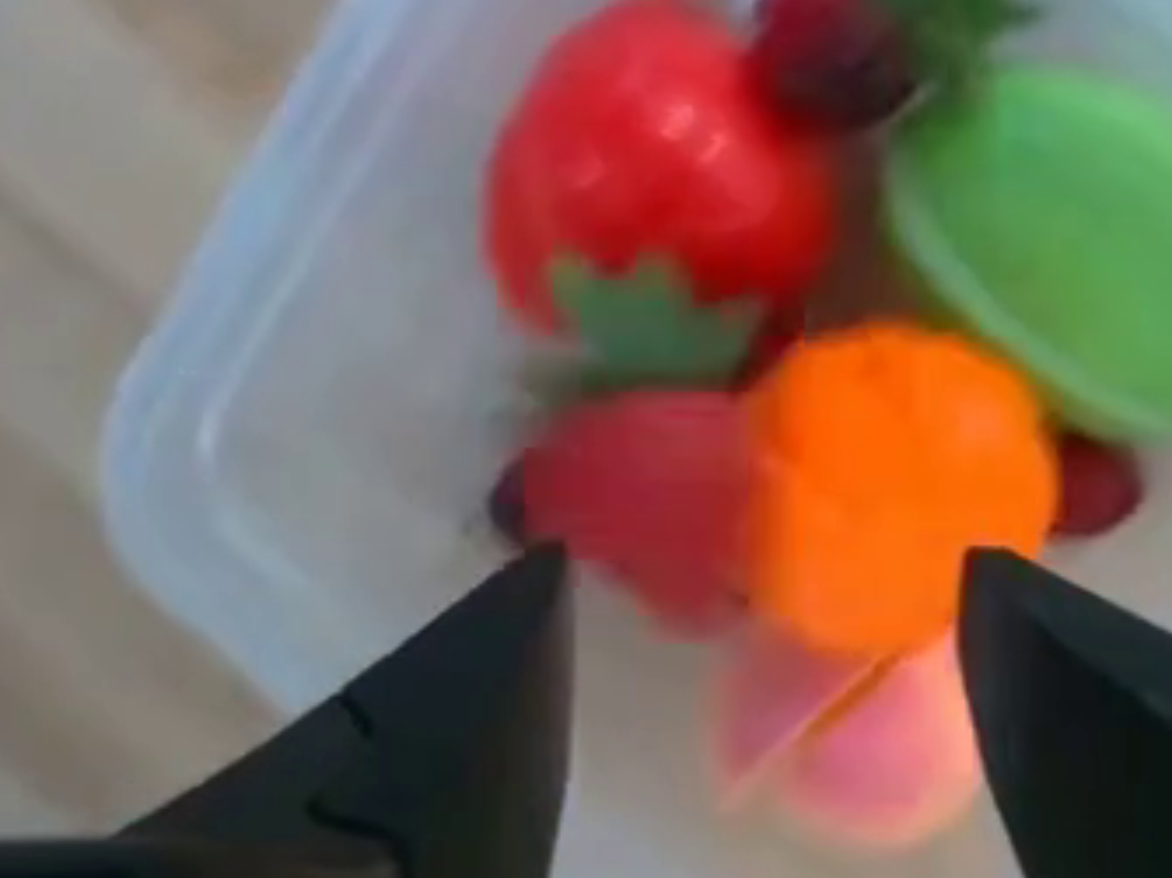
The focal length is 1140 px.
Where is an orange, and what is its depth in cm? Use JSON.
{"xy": [907, 477], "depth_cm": 16.0}
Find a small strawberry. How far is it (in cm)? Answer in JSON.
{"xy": [883, 15], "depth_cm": 16.3}
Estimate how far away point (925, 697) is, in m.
0.184
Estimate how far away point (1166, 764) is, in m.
0.071
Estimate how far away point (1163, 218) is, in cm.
16.4
